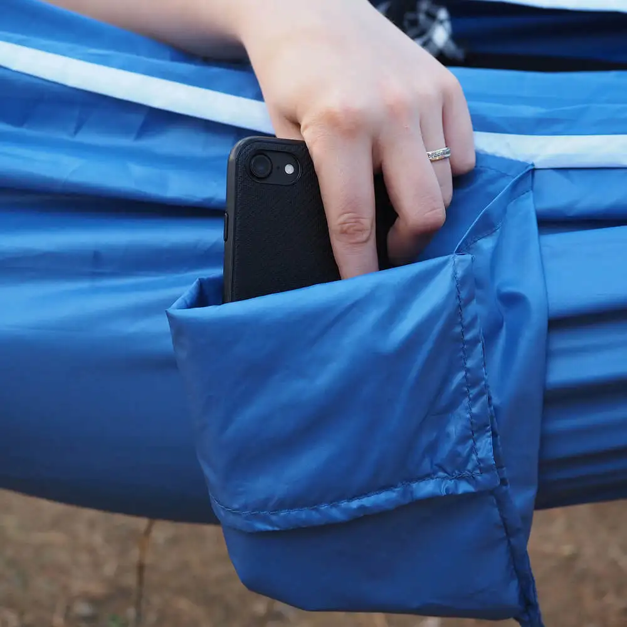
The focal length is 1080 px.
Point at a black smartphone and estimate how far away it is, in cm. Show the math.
Location: (281, 221)
Opposite edges: (269, 138), (289, 289)
Span in pixels = sqrt((289 - 269)^2 + (289 - 138)^2) = 152 px
Real span: about 6.3 cm
Distance = focal length * real span / span in pixels = 1080 * 6.3 / 152 = 44.8 cm
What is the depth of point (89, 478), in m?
0.502
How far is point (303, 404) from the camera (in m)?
0.428
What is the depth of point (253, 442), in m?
0.431
